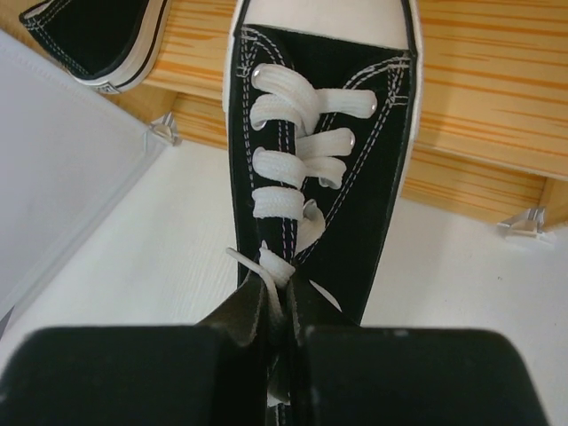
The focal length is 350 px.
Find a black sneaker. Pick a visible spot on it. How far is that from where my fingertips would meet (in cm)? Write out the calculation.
Where the fingertips would meet: pixel (277, 262), depth ≈ 14.9 cm
Black sneaker: pixel (322, 92), depth ≈ 13.0 cm
Ahead = object depth − fingertip depth = 13.0 − 14.9 = -1.9 cm
Right of the fingertips ≈ 1.7 cm
Down from the fingertips ≈ -6.6 cm
Total distance = √(ahead² + right² + down²) = √((-1.9)² + 1.7² + (-6.6)²) = 7.1 cm
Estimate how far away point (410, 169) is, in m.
0.334
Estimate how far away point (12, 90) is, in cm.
30.6
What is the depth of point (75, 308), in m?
0.437
